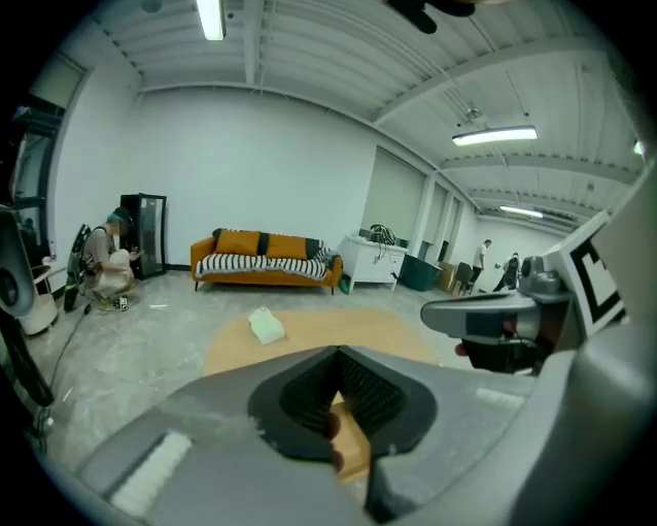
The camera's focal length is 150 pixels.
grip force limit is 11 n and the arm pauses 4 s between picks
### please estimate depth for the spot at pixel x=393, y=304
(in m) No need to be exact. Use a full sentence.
The spot at pixel x=393, y=304 lies at roughly 2.1 metres from the camera.

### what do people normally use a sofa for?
it's for sitting or lounging on.

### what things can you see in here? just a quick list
sofa, striped blanket, table, white cabinet, people, ceiling lights, gripper

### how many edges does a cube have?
a cube has twelve edges.

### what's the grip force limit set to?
the grip force limit is 11 n.

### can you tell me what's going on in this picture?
a gripper is held over a light wooden table with a pale cloth-like item on it, in a big white room with a sofa by the wall and a few people around.

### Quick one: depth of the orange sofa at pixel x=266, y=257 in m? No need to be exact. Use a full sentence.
The z-distance from the camera to the orange sofa at pixel x=266, y=257 is 1.8 metres.

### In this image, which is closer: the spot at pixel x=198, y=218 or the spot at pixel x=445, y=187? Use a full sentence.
Of the spot at pixel x=198, y=218 and the spot at pixel x=445, y=187, the lower depth value goes to the spot at pixel x=198, y=218.

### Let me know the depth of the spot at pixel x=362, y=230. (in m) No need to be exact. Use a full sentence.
From where the picture was taken, the spot at pixel x=362, y=230 is about 2.7 metres away.

